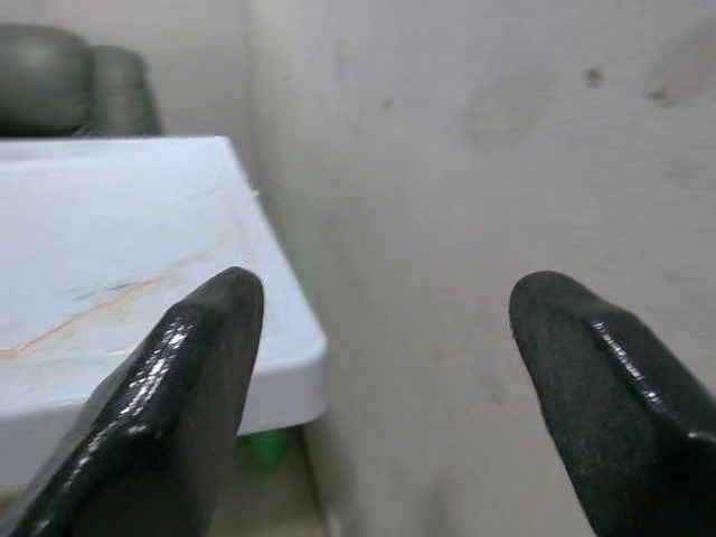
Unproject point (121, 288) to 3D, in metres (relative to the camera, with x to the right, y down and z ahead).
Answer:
(-0.167, 0.016, 0.319)

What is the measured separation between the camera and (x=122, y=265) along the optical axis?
14.02 inches

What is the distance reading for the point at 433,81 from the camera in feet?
1.131

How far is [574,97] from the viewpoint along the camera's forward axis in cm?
21.1

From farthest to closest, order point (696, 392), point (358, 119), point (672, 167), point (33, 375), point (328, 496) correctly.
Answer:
point (328, 496)
point (358, 119)
point (33, 375)
point (672, 167)
point (696, 392)

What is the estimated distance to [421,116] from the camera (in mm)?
372

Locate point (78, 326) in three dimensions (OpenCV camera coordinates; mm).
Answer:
(-169, 37, 273)

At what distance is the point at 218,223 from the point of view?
0.463 meters

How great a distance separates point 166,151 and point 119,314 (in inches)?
24.08

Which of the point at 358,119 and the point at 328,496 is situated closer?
the point at 358,119

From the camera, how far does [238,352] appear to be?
0.267ft

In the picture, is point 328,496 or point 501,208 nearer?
point 501,208

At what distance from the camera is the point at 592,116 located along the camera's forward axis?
20.2cm

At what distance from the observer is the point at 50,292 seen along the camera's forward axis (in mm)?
311

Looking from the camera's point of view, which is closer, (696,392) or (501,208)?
(696,392)

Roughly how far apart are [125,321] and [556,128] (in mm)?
269

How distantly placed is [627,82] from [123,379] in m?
0.208

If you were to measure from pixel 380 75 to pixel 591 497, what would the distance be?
0.441 meters

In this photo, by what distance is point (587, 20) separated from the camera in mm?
199

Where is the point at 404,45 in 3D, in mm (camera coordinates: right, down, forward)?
(41, -191, 392)

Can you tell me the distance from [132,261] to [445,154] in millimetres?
261

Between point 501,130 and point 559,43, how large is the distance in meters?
0.058

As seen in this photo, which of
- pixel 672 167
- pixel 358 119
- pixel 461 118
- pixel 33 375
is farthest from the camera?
pixel 358 119
